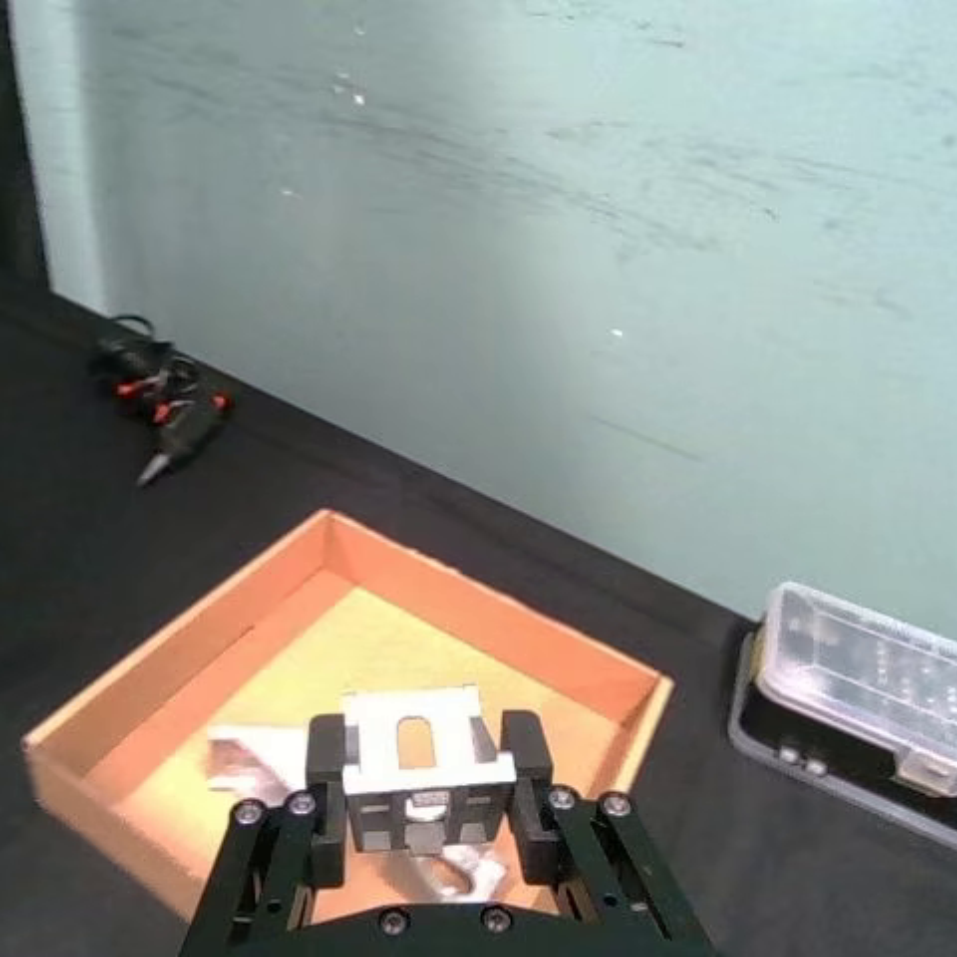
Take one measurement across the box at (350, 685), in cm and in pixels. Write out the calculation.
Real size ≈ 24.8 cm
Edge pixels: (31, 779), (562, 624)
Apparent size = √((562 - 31)² + (779 - 624)²) = 553 px
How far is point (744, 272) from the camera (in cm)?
63.9
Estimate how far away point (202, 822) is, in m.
0.320
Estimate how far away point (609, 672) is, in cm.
38.4
